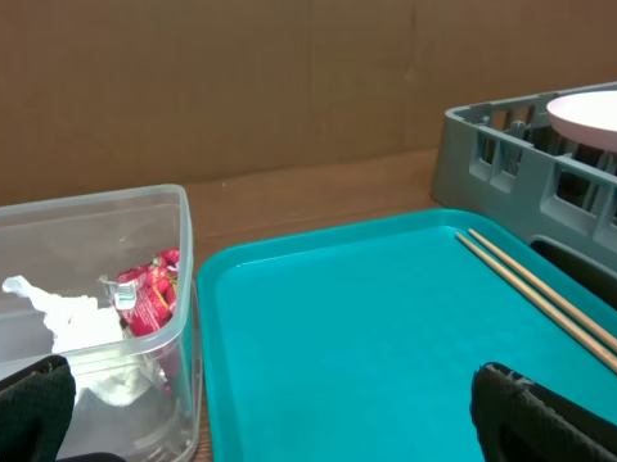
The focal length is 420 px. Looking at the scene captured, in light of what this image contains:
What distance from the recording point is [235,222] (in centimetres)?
49.0

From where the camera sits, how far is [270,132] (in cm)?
59.4

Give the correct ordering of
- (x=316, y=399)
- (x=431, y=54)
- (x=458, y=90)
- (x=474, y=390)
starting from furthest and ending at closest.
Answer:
(x=458, y=90) > (x=431, y=54) > (x=316, y=399) > (x=474, y=390)

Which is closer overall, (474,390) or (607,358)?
(474,390)

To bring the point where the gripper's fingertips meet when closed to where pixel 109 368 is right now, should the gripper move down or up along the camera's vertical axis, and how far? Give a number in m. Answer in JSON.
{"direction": "down", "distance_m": 0.030}

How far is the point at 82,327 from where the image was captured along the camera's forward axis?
271 mm

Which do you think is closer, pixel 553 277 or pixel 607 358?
pixel 607 358

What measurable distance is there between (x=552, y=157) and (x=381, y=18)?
12.16 inches

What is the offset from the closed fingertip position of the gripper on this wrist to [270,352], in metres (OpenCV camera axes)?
(-0.020, 0.057, 0.218)

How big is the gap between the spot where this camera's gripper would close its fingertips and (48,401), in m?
0.05

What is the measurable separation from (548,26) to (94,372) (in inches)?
28.34

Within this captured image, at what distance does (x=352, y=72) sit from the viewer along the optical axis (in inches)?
22.91

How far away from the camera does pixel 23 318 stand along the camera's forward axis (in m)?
0.34

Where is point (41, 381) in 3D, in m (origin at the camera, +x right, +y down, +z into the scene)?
(-0.053, 0.030, 0.078)

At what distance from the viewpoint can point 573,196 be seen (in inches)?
14.52

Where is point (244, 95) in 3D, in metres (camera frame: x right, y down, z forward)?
(-0.087, -0.183, 0.560)

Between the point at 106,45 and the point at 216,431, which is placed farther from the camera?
the point at 106,45

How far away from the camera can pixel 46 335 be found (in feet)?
1.09

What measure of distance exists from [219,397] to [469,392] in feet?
0.54

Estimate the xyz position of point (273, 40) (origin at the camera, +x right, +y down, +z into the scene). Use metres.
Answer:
(-0.046, -0.245, 0.533)

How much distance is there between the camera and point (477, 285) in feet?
1.23

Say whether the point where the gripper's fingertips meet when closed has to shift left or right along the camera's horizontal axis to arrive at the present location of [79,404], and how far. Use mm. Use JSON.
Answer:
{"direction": "left", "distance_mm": 108}

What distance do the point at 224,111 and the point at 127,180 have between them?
0.17 meters

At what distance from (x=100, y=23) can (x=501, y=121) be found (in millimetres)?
501

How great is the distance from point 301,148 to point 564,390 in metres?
0.44

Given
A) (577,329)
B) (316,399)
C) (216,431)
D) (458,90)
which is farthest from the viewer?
(458,90)

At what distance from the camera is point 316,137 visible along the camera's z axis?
0.61 metres
